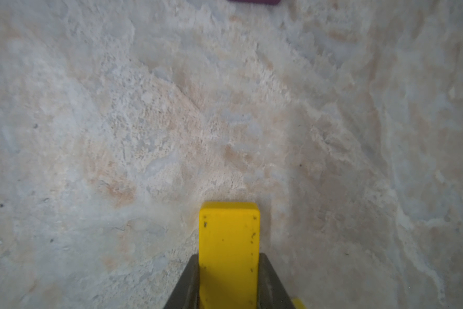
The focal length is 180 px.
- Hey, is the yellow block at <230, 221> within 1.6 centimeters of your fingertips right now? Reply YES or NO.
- NO
